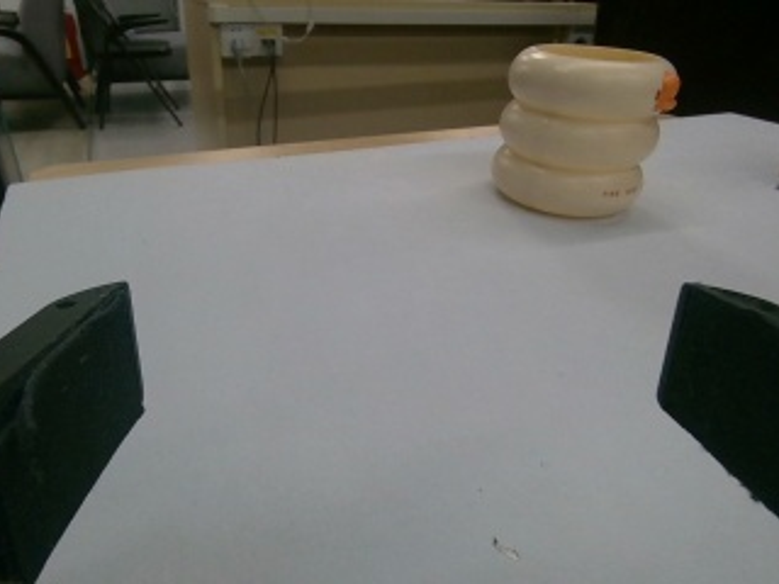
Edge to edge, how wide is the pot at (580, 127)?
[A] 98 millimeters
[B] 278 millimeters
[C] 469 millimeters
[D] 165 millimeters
A
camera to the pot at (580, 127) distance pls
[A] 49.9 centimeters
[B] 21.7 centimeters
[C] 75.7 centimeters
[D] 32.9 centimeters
D
